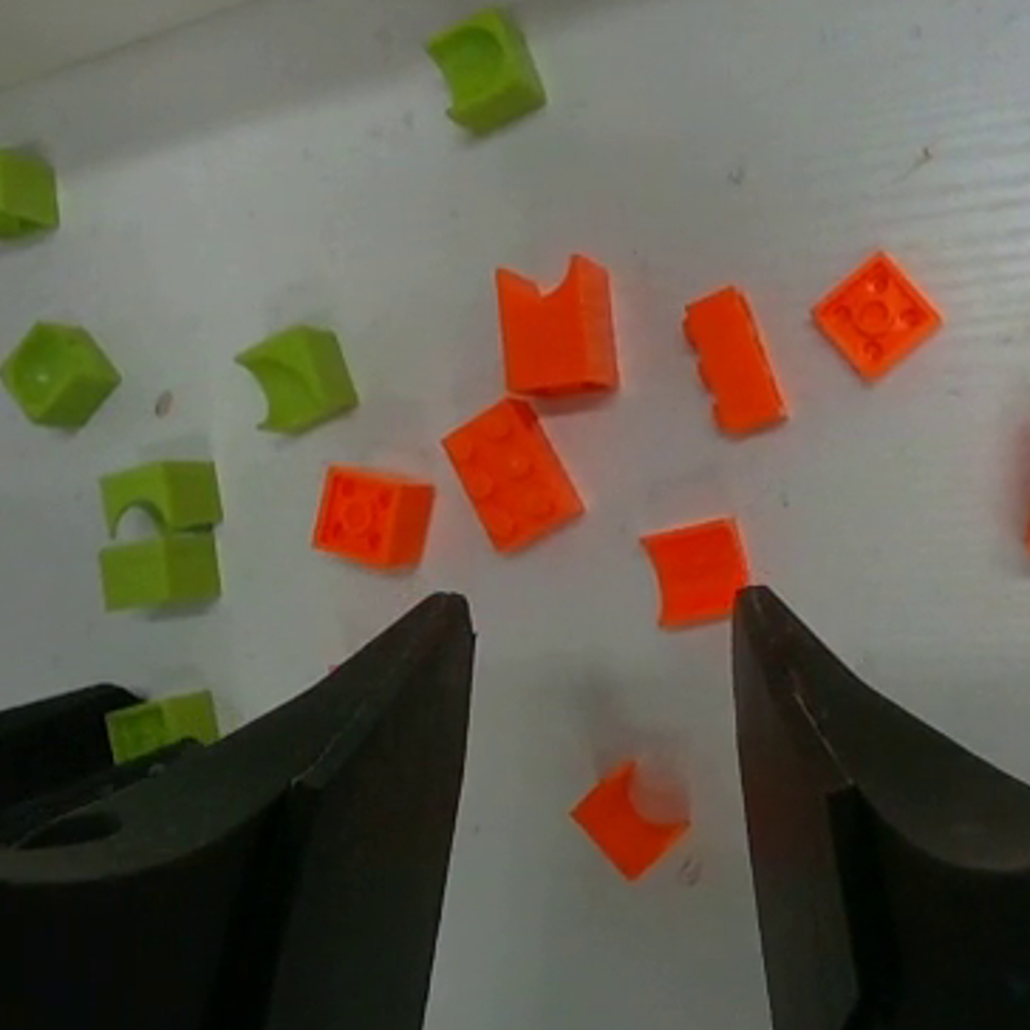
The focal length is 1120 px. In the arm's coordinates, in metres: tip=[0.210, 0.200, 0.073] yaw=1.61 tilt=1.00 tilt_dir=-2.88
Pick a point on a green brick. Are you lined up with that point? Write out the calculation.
Green brick: pixel (479, 52)
Spot straight below the gripper: (700, 601)
Offset right in the picture ≈ -0.037 m
Offset up in the picture ≈ 0.101 m
Picture right, in the arm's axes = (cos(yaw), sin(yaw)) = (cos(1.61), sin(1.61)) = (-0.039, 0.999)
Picture up, in the arm's axes = (-sin(yaw), cos(yaw)) = (-0.999, -0.039)
Move = offset right × picture right + offset up × picture up = -0.037 × (-0.039, 0.999) + 0.101 × (-0.999, -0.039) = (-0.099, -0.041) m
New position = tip + move = (0.210, 0.200) + (-0.099, -0.041) = (0.111, 0.159) m
Length of the move = √((-0.099)² + (-0.041)²) = 0.107 m
Lined up (within 0.02 m)? 0.107 ≥ 0.02, so no
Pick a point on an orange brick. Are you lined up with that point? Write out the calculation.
Orange brick: pixel (372, 516)
Spot straight below the gripper: (700, 601)
Offset right in the picture ≈ -0.057 m
Offset up in the picture ≈ 0.016 m
Picture right, in the arm's axes = (cos(yaw), sin(yaw)) = (cos(1.61), sin(1.61)) = (-0.039, 0.999)
Picture up, in the arm's axes = (-sin(yaw), cos(yaw)) = (-0.999, -0.039)
Move = offset right × picture right + offset up × picture up = -0.057 × (-0.039, 0.999) + 0.016 × (-0.999, -0.039) = (-0.014, -0.058) m
New position = tip + move = (0.210, 0.200) + (-0.014, -0.058) = (0.196, 0.142) m
Length of the move = √((-0.014)² + (-0.058)²) = 0.060 m
Lined up (within 0.02 m)? 0.060 ≥ 0.02, so no
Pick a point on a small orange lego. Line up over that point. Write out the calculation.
Small orange lego: pixel (875, 318)
Spot straight below the gripper: (700, 601)
Offset right in the picture ≈ 0.032 m
Offset up in the picture ≈ 0.048 m
Picture right, in the arm's axes = (cos(yaw), sin(yaw)) = (cos(1.61), sin(1.61)) = (-0.039, 0.999)
Picture up, in the arm's axes = (-sin(yaw), cos(yaw)) = (-0.999, -0.039)
Move = offset right × picture right + offset up × picture up = 0.032 × (-0.039, 0.999) + 0.048 × (-0.999, -0.039) = (-0.049, 0.030) m
New position = tip + move = (0.210, 0.200) + (-0.049, 0.030) = (0.161, 0.230) m
Length of the move = √((-0.049)² + 0.030²) = 0.057 m
Lined up to begin with (within 0.02 m)? 0.057 ≥ 0.02, so no
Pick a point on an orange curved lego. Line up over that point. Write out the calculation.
Orange curved lego: pixel (561, 332)
Spot straight below the gripper: (700, 601)
Offset right in the picture ≈ -0.020 m
Offset up in the picture ≈ 0.047 m
Picture right, in the arm's axes = (cos(yaw), sin(yaw)) = (cos(1.61), sin(1.61)) = (-0.039, 0.999)
Picture up, in the arm's axes = (-sin(yaw), cos(yaw)) = (-0.999, -0.039)
Move = offset right × picture right + offset up × picture up = -0.020 × (-0.039, 0.999) + 0.047 × (-0.999, -0.039) = (-0.046, -0.022) m
New position = tip + move = (0.210, 0.200) + (-0.046, -0.022) = (0.164, 0.178) m
Length of the move = √((-0.046)² + (-0.022)²) = 0.051 m
Lined up to begin with (within 0.02 m)? 0.051 ≥ 0.02, so no
